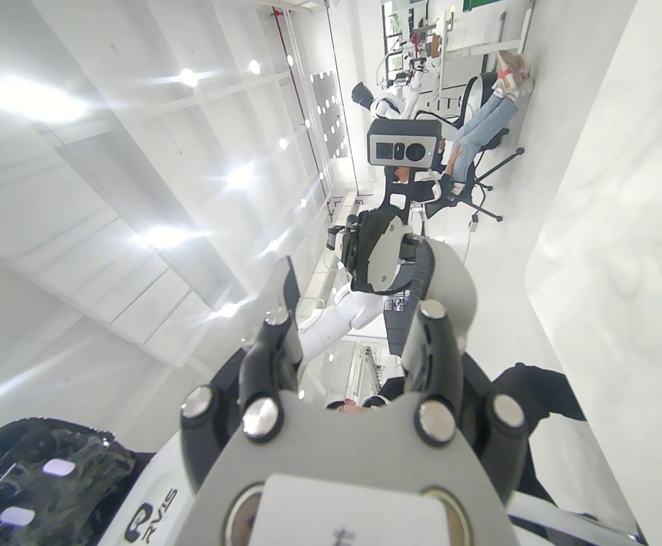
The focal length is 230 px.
Along the camera's viewing axis, the cropped logo located at x=151, y=511 is twenty-nine centimetres out.
Along the camera's viewing axis, the white casing located at x=156, y=466 is thirty-four centimetres out.
A string stretched from the white casing located at x=156, y=466 to the cropped logo located at x=151, y=511 would measure six centimetres.
